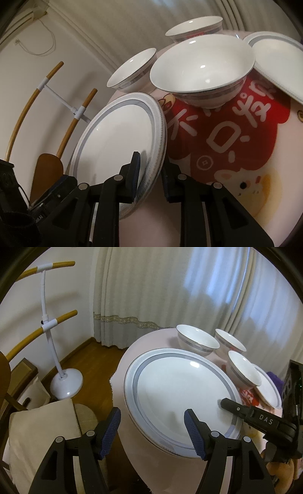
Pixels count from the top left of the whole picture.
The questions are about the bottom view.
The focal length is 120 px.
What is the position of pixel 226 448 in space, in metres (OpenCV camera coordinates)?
(0.049, 0.045, 0.054)

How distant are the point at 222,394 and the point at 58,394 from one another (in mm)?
1257

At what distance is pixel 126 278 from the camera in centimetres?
79.4

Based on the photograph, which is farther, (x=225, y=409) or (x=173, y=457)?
(x=225, y=409)

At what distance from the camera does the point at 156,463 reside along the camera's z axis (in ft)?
0.40

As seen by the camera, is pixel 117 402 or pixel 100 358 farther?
pixel 100 358

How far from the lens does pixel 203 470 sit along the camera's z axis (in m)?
0.12

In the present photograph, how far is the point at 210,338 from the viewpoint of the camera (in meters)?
0.31

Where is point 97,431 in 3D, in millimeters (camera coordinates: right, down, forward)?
(-40, 39, 74)

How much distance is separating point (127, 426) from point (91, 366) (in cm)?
130.3

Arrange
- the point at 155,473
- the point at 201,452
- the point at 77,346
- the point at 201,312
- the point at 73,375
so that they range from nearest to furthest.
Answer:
the point at 201,452
the point at 155,473
the point at 201,312
the point at 73,375
the point at 77,346

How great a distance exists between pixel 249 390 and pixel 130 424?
33.3cm

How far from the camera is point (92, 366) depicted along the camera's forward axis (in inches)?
49.36

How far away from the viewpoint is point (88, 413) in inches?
17.87

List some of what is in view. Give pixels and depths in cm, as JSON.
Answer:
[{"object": "round table", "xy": [132, 353], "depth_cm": 26.4}]

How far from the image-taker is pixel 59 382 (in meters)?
0.95

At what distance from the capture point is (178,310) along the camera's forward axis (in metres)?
0.89

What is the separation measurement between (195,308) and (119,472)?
1.39 metres
